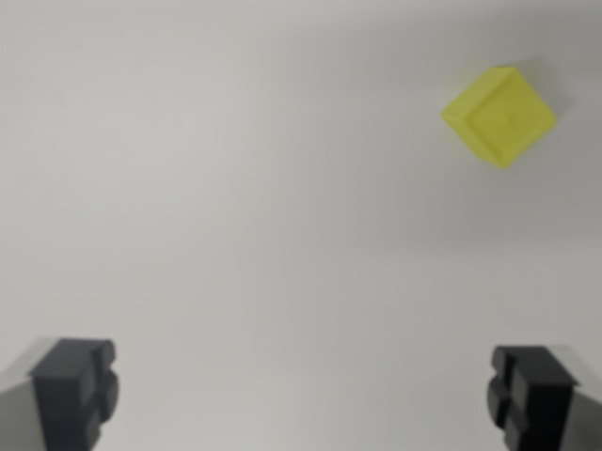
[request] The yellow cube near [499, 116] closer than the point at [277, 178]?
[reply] yes
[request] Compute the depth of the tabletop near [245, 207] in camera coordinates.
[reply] 44.3 centimeters
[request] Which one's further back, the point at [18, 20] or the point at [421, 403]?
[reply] the point at [421, 403]
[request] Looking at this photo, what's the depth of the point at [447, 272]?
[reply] 45.6 centimeters
